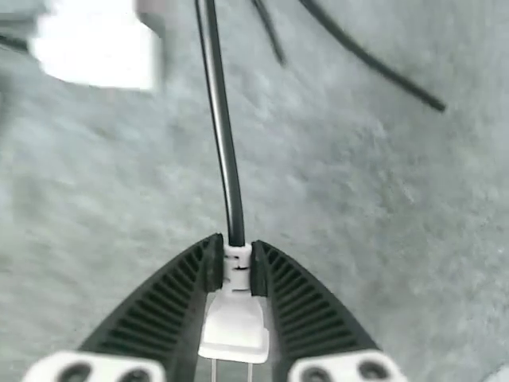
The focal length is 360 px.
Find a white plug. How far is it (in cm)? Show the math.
Pixel: (235, 322)
Edge pixels: (232, 360), (249, 244)
Apparent size = √((249 - 232)² + (360 - 244)²) = 117 px
True size ≈ 4.2 cm
Depth = focal length × true size / apparent size = 360 × 4.2 / 117 = 12.9 cm
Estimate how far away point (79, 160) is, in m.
0.205
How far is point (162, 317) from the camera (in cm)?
9.0
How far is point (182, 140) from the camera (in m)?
0.208
